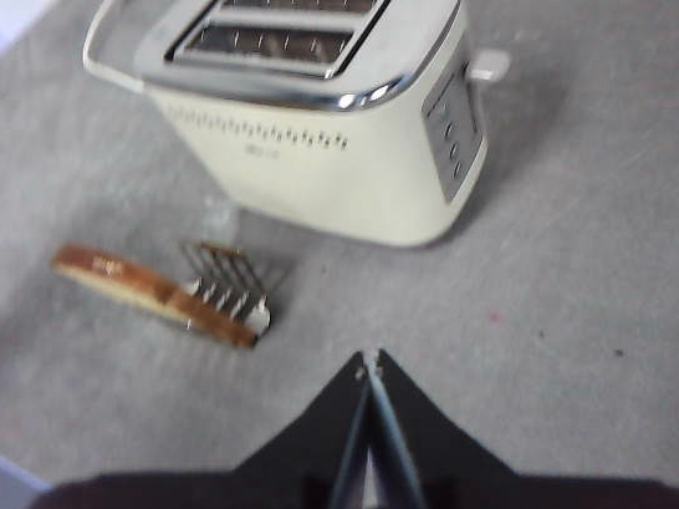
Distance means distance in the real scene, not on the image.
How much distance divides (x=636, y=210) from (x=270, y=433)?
0.34 m

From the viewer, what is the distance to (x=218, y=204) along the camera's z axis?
0.60 meters

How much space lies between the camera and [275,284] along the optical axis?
1.692ft

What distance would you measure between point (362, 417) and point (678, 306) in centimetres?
36.9

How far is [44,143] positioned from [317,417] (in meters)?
0.80

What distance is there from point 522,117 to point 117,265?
0.38 metres

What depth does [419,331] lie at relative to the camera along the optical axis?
44.3cm

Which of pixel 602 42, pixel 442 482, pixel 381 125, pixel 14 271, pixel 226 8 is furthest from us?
pixel 14 271

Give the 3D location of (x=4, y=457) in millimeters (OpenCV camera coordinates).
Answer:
(-291, 177, 505)

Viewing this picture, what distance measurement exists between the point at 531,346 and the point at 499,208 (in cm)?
13.2

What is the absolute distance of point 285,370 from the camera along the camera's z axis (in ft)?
1.52

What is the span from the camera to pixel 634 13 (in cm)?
55.8

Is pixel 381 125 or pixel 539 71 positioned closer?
pixel 381 125

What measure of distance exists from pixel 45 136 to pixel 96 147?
10.5 centimetres

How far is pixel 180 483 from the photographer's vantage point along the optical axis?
5.8cm

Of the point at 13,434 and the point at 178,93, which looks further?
the point at 13,434

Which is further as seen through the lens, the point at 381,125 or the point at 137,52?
the point at 137,52

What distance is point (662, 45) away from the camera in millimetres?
524

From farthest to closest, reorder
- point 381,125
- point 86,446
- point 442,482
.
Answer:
point 86,446
point 381,125
point 442,482

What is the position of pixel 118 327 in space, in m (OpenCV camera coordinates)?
(-0.209, 0.070, 0.547)

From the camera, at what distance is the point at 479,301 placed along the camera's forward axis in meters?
0.44

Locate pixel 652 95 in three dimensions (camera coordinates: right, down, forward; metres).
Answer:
(0.282, -0.144, 0.494)

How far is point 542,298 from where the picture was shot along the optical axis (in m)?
0.42
